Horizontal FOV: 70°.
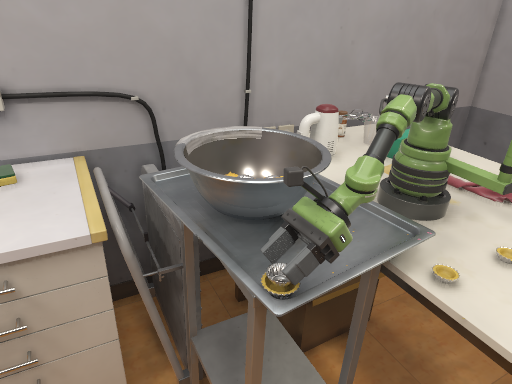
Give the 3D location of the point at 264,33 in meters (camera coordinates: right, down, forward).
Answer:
(0.034, -0.638, 1.473)

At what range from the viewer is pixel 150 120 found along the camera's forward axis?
1.40m

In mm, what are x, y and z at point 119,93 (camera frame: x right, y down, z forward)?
(-483, -349, 1296)

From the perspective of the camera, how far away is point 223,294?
5.656 feet

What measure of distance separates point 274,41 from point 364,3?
0.48 metres

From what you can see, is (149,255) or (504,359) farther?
(149,255)

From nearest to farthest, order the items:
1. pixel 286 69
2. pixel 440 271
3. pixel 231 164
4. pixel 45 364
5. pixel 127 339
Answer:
1. pixel 440 271
2. pixel 231 164
3. pixel 45 364
4. pixel 127 339
5. pixel 286 69

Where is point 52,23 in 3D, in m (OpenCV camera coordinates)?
(-0.631, -0.523, 1.136)

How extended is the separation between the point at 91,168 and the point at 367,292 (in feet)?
3.58

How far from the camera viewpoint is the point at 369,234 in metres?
0.75

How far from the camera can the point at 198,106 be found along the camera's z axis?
146.9 centimetres

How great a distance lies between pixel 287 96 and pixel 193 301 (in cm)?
100.9

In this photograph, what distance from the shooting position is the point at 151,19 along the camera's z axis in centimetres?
126.1

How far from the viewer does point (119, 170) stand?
1425 mm

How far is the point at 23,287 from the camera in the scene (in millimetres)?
885

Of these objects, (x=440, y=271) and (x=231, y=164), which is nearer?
(x=440, y=271)

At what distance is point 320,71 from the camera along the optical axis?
1674 millimetres

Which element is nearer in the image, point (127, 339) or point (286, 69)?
point (127, 339)

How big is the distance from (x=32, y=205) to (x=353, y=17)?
1.47m

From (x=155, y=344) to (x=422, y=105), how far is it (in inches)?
51.56

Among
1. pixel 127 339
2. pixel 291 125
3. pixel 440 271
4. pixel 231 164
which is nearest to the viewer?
pixel 440 271

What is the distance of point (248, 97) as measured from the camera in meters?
1.54

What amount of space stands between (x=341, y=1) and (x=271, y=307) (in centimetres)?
147.8
